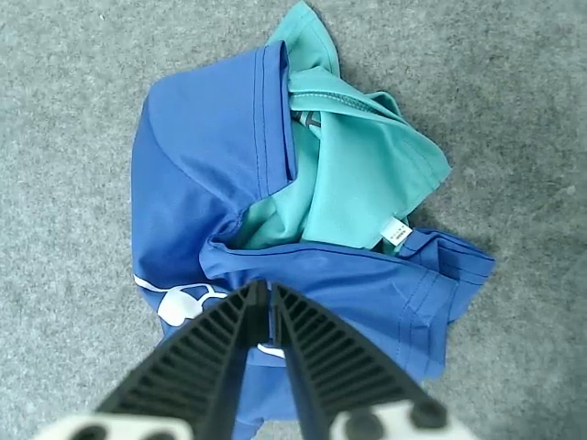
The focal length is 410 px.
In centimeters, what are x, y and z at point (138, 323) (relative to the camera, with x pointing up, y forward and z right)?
(-7.9, 32.4, -12.0)

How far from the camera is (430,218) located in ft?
0.900

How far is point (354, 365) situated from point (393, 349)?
16.1 centimetres

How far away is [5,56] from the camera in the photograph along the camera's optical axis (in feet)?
1.211

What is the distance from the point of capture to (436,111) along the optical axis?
0.277 metres

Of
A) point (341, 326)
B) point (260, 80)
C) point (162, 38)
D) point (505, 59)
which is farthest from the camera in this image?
point (162, 38)

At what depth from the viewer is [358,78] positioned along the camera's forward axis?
0.290 meters

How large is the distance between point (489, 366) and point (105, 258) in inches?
11.42

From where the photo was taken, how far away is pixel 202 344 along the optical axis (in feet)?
0.317

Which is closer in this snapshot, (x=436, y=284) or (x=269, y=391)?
(x=436, y=284)

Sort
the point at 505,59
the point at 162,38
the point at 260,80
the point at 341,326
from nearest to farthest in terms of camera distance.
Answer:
the point at 341,326 < the point at 260,80 < the point at 505,59 < the point at 162,38

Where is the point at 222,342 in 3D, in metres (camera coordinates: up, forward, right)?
(-0.029, 0.098, -0.016)

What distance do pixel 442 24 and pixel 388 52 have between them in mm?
39

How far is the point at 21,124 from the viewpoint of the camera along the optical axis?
0.360 meters

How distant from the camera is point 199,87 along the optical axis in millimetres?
246

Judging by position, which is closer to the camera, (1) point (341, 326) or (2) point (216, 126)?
(1) point (341, 326)

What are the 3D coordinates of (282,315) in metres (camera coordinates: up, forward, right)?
(-0.025, 0.109, -0.002)

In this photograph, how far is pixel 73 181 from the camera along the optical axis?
1.129 feet

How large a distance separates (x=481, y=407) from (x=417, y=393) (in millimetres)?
222

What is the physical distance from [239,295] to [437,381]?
203 millimetres

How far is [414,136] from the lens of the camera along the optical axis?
0.250 m

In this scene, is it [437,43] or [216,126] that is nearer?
[216,126]

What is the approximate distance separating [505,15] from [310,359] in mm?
276
